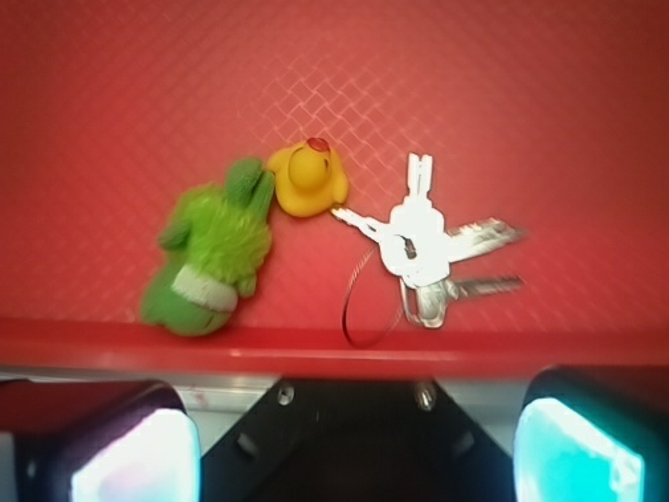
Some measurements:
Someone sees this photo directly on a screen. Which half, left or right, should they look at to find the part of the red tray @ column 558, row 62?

right

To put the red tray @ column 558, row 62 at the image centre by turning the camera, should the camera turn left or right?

right

